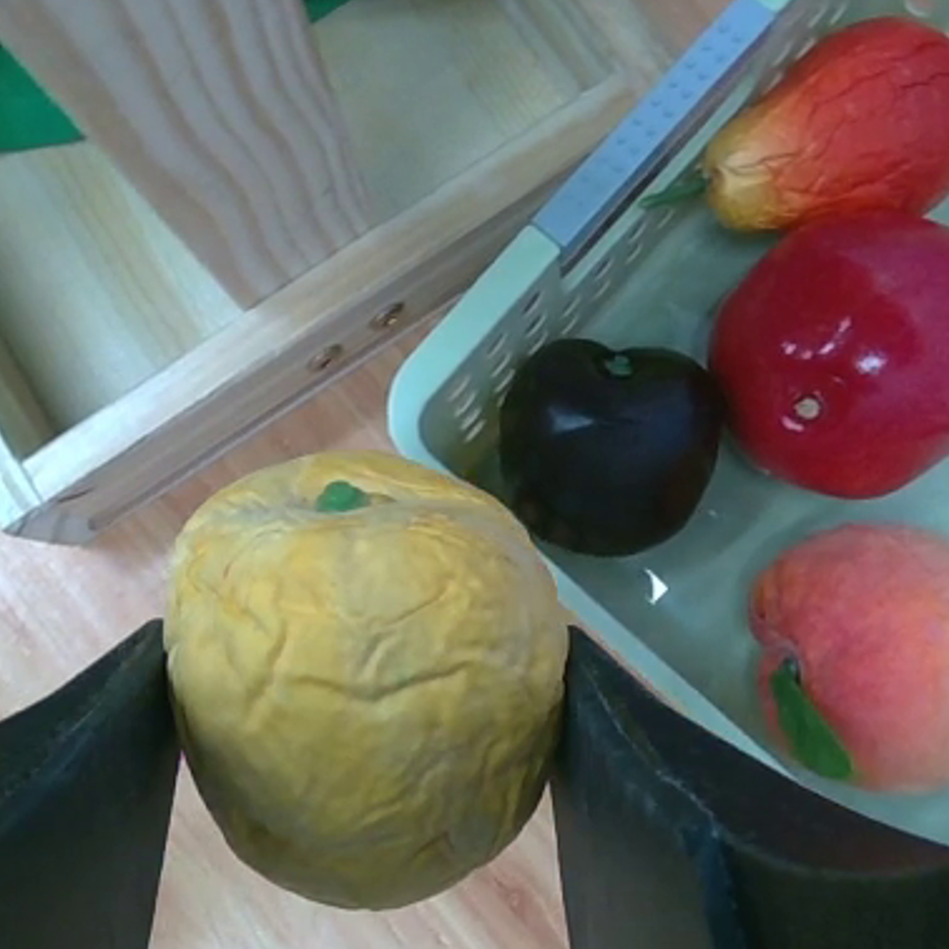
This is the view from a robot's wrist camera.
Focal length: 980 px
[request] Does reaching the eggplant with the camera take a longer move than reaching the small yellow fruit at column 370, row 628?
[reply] Yes
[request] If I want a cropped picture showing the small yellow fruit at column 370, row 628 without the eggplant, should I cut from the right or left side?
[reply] Right
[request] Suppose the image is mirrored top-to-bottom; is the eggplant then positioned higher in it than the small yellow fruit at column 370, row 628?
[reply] No
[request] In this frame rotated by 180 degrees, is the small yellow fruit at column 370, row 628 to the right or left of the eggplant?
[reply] Right
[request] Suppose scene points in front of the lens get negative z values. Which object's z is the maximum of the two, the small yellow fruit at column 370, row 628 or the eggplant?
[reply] The small yellow fruit
